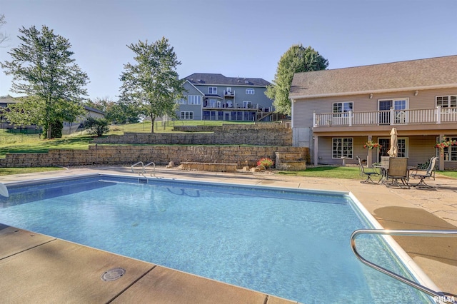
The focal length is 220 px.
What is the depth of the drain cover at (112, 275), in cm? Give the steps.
Edges: (101, 278), (125, 270)
Actual size ≈ 29.5 cm
Size in the image = √((125 − 101)² + (278 − 270)²) = 25 px
Depth = focal length × actual size ÷ size in the image = 220 × 29.5 ÷ 25 = 259.6 cm
